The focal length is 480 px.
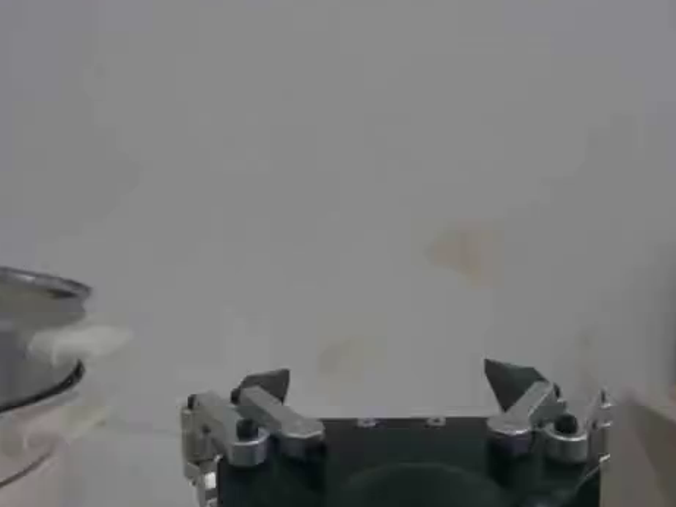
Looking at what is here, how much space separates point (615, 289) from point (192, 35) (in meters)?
0.71

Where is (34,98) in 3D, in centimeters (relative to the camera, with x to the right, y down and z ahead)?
(-42.9, -21.9, 70.2)

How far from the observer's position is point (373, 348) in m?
0.68

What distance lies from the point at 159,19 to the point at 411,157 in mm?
402

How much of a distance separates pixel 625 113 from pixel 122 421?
848mm

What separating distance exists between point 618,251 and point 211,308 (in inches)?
23.40

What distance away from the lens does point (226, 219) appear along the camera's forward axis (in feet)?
2.24

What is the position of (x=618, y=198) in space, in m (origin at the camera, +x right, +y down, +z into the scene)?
(0.413, -0.081, 0.676)

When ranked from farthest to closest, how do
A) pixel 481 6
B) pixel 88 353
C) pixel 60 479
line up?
1. pixel 481 6
2. pixel 60 479
3. pixel 88 353

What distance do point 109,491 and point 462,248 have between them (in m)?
0.52

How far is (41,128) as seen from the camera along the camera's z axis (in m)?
0.70

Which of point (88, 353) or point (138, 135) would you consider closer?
point (88, 353)

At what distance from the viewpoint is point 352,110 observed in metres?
0.68

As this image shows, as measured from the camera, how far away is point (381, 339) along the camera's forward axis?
677 millimetres

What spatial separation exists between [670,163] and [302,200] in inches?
21.52

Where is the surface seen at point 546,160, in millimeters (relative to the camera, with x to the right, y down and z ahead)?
(302, -134, 674)

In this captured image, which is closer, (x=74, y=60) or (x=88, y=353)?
(x=88, y=353)

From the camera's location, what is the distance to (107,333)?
40.0cm

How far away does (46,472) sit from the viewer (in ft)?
1.25

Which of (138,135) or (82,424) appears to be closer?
(82,424)

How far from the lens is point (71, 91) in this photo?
0.70m

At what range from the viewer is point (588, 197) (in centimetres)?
67.6

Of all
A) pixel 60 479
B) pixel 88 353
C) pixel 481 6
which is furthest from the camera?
pixel 481 6
